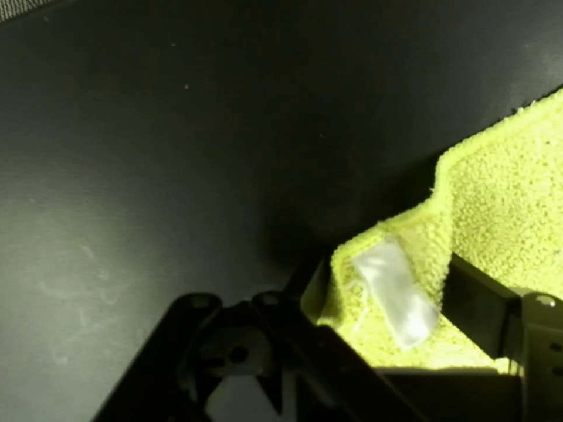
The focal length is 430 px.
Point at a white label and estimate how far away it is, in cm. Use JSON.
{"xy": [396, 288], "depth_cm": 15.0}
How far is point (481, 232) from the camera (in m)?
0.155
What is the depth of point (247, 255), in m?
0.162
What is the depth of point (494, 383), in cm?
9.3
